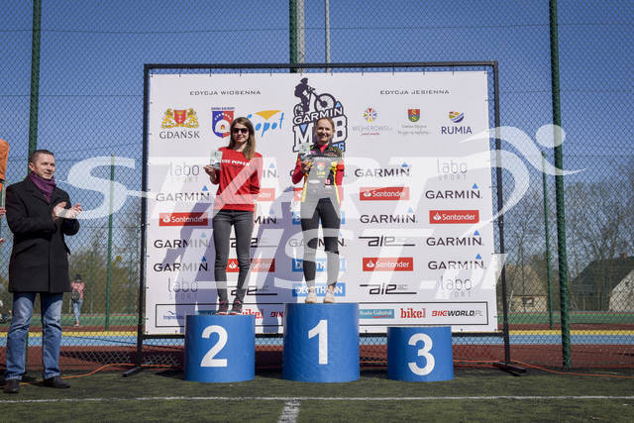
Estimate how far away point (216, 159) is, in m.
6.50
